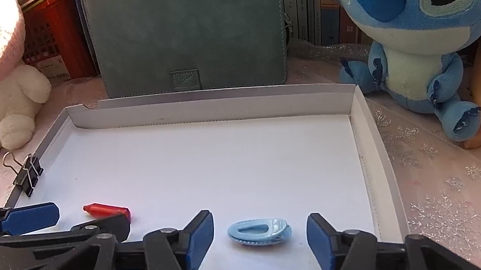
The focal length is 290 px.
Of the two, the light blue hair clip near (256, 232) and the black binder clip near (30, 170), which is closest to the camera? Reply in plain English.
Comparing the light blue hair clip near (256, 232) with the black binder clip near (30, 170), the nearer to the camera is the light blue hair clip.

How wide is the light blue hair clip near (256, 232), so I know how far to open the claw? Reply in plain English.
The light blue hair clip near (256, 232) measures 0.016 meters across.

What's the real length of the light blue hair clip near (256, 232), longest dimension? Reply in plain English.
The maximum extent of the light blue hair clip near (256, 232) is roughly 0.040 meters.

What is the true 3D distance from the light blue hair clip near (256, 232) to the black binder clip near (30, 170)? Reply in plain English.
The segment joining the light blue hair clip near (256, 232) and the black binder clip near (30, 170) has a length of 0.213 meters.

